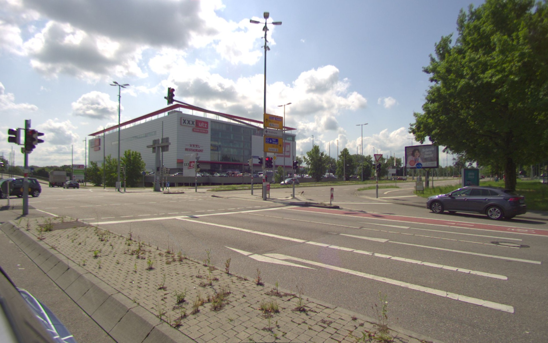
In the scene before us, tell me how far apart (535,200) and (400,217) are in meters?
5.50

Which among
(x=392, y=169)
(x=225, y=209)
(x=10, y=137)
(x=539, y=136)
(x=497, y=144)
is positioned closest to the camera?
(x=10, y=137)

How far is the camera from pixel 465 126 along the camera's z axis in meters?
19.2

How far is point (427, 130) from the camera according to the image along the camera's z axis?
2246 cm

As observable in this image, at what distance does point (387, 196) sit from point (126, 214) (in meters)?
22.9

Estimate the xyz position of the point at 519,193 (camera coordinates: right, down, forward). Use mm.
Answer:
(10907, 968, 12448)

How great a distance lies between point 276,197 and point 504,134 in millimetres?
17407

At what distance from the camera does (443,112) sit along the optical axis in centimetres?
2102

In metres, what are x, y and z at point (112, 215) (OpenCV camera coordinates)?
(-6.21, 1.73, 11.25)

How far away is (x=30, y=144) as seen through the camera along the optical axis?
10.8m

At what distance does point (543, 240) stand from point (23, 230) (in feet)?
43.6

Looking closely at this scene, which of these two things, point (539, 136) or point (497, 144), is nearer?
point (539, 136)

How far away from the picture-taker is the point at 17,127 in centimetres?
1057

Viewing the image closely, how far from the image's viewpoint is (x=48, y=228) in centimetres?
671

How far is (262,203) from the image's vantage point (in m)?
18.5

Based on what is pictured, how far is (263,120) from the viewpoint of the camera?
914 inches

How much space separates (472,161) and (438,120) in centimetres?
2986

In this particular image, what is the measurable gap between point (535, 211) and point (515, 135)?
42.3 feet

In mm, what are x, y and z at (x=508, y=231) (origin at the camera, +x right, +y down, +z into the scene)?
(7929, 1957, 9452)

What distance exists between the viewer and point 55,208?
13.9m

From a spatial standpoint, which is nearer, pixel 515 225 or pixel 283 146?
pixel 515 225

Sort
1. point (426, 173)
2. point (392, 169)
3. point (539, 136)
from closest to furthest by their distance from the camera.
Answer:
point (539, 136) < point (426, 173) < point (392, 169)

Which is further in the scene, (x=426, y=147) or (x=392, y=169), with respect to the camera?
(x=392, y=169)
